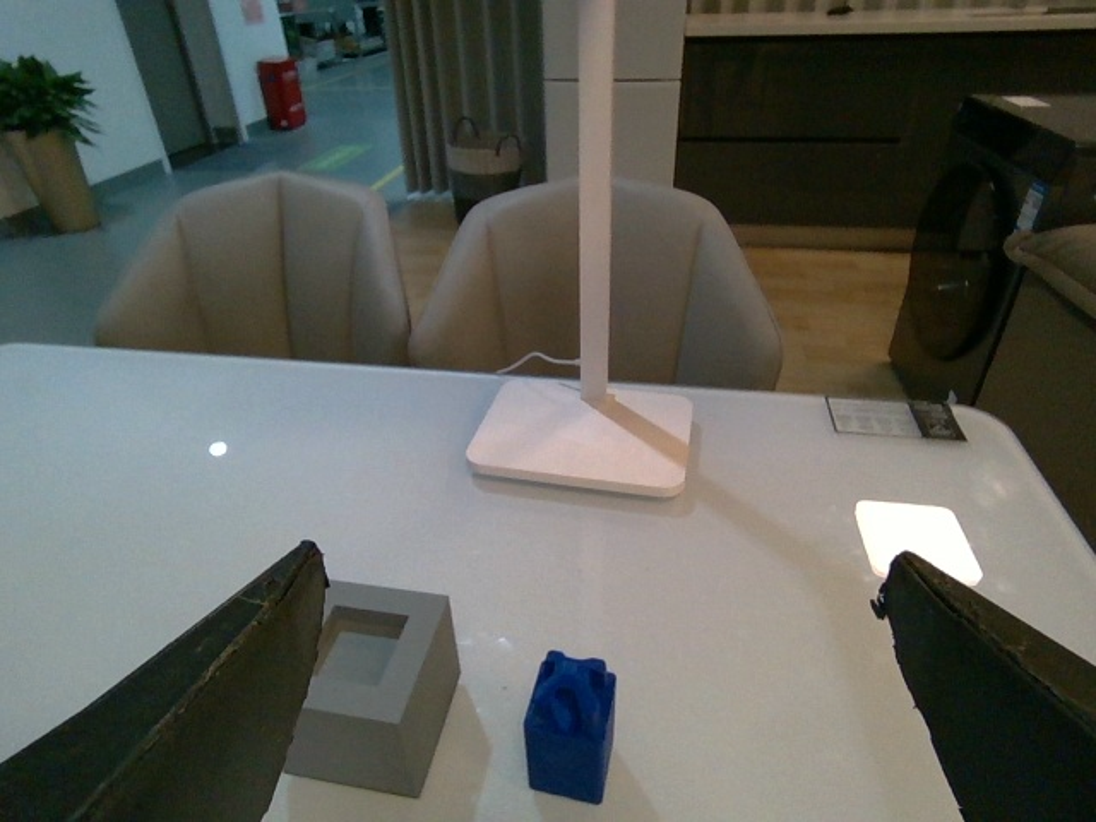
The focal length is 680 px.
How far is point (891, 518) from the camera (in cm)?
62.3
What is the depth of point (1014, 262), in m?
1.453
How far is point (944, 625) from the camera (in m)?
0.085
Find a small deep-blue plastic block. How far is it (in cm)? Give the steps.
Location: (569, 718)
Opposite edges: (524, 718), (612, 733)
Size in pixels = √((612 - 524)² + (733 - 718)²) = 89 px
True size ≈ 4.9 cm
Depth = focal length · true size / size in pixels = 680 · 4.9 / 89 = 37.4 cm
